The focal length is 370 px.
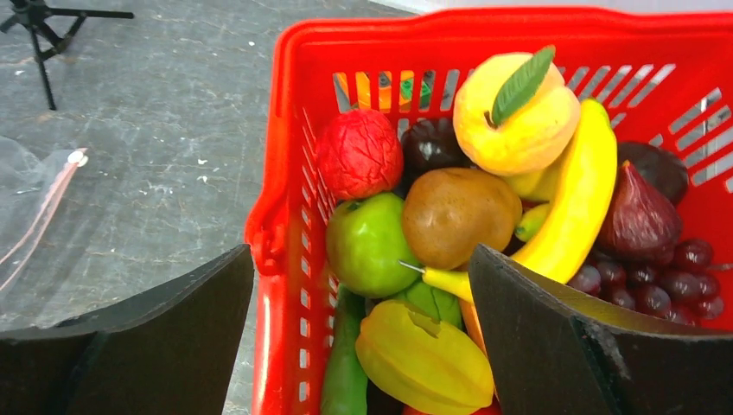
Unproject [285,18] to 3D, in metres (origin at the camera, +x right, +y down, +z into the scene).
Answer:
(-0.120, -0.290, 0.567)

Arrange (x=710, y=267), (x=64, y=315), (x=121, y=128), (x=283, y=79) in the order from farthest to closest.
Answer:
(x=121, y=128) > (x=64, y=315) > (x=710, y=267) > (x=283, y=79)

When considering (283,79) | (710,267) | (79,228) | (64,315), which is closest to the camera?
(283,79)

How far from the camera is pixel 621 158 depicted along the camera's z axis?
0.27 m

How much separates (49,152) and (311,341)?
473 mm

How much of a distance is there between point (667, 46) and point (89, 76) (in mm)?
655

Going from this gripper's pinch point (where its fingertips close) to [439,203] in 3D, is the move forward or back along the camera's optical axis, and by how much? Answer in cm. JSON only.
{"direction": "forward", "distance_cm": 8.2}

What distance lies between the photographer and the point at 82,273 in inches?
16.26

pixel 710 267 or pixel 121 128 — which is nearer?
pixel 710 267

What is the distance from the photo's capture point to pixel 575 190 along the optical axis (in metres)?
0.24

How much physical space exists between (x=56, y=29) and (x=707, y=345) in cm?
72.8

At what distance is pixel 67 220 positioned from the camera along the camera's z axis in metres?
0.44

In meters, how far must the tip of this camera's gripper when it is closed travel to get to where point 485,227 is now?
0.11

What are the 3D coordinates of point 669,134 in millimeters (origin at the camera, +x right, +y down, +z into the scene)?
(235, -57, 286)

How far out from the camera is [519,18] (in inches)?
9.28

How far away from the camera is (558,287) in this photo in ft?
0.32

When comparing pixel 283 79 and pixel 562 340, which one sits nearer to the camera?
pixel 562 340

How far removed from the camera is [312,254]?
23.9cm

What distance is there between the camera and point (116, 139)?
481mm

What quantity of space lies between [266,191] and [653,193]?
0.24 meters

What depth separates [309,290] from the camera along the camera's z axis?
223 millimetres

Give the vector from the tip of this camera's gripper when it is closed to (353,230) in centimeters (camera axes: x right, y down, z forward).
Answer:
(-0.7, -0.2, 11.4)

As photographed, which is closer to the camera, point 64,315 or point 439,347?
point 439,347

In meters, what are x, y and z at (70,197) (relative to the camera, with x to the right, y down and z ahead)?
(-0.357, -0.014, 0.449)

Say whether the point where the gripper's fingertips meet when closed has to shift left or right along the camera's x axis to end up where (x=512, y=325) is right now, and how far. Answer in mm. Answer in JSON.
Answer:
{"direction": "right", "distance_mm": 44}

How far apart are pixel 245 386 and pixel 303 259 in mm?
229

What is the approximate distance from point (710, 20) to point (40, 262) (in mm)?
645
